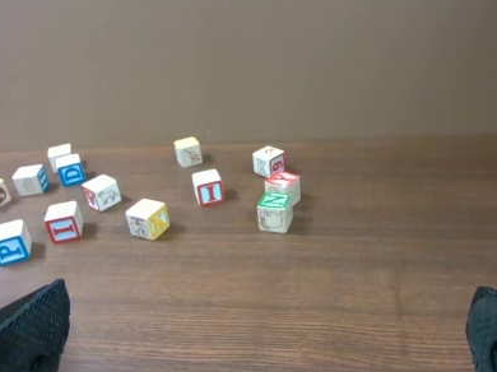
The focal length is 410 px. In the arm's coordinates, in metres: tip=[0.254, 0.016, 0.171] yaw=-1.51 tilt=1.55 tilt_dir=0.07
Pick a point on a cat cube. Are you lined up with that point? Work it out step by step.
Cat cube: pixel (64, 218)
Going straight down, the gripper lands: below the image
Offset right in the image ≈ -0.228 m
Offset up in the image ≈ 0.285 m
Image right, in the arm's axes = (cos(yaw), sin(yaw)) = (cos(-1.51), sin(-1.51)) = (0.061, -0.998)
Image up, in the arm's axes = (-sin(yaw), cos(yaw)) = (0.998, 0.061)
Move = offset right × image right + offset up × image up = -0.228 × (0.061, -0.998) + 0.285 × (0.998, 0.061) = (0.271, 0.245) m
Goal = tip + move = (0.254, 0.016) + (0.271, 0.245) = (0.525, 0.261) m
Distance to move = √(0.271² + 0.245²) = 0.365 m
Lined up (within 0.02 m)? 0.365 ≥ 0.02, so no
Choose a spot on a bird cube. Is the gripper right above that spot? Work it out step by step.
Bird cube: pixel (10, 240)
Going straight down, the gripper lands: below the image
Offset right in the image ≈ -0.268 m
Offset up in the image ≈ 0.254 m
Image right, in the arm's axes = (cos(yaw), sin(yaw)) = (cos(-1.51), sin(-1.51)) = (0.061, -0.998)
Image up, in the arm's axes = (-sin(yaw), cos(yaw)) = (0.998, 0.061)
Move = offset right × image right + offset up × image up = -0.268 × (0.061, -0.998) + 0.254 × (0.998, 0.061) = (0.237, 0.283) m
Goal = tip + move = (0.254, 0.016) + (0.237, 0.283) = (0.491, 0.299) m
Distance to move = √(0.237² + 0.283²) = 0.369 m
Lined up (within 0.02 m)? 0.369 ≥ 0.02, so no
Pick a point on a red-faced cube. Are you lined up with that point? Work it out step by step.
Red-faced cube: pixel (209, 189)
Going straight down, the gripper lands: below the image
Offset right in the image ≈ -0.083 m
Offset up in the image ≈ 0.342 m
Image right, in the arm's axes = (cos(yaw), sin(yaw)) = (cos(-1.51), sin(-1.51)) = (0.061, -0.998)
Image up, in the arm's axes = (-sin(yaw), cos(yaw)) = (0.998, 0.061)
Move = offset right × image right + offset up × image up = -0.083 × (0.061, -0.998) + 0.342 × (0.998, 0.061) = (0.336, 0.104) m
Goal = tip + move = (0.254, 0.016) + (0.336, 0.104) = (0.590, 0.120) m
Distance to move = √(0.336² + 0.104²) = 0.352 m
Lined up (within 0.02 m)? 0.352 ≥ 0.02, so no
